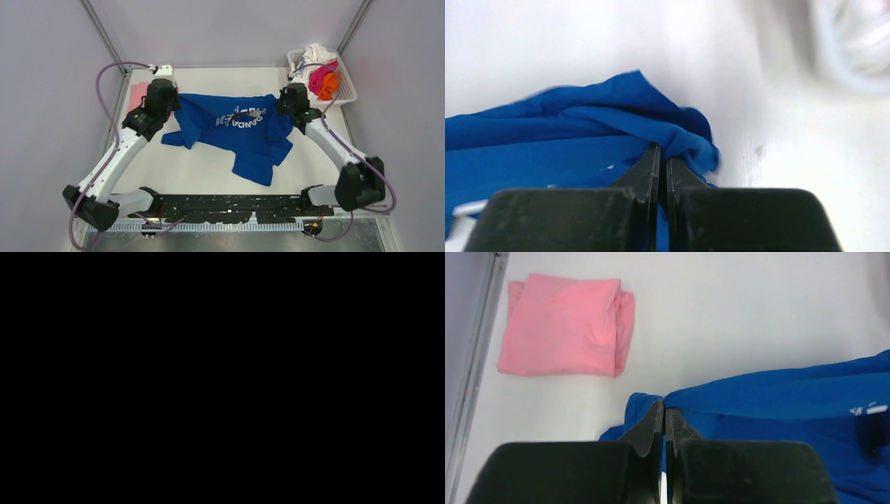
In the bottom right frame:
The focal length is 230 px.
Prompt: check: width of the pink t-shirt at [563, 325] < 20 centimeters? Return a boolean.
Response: false

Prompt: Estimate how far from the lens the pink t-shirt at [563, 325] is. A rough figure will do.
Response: The pink t-shirt at [563, 325] sits about 0.44 meters away.

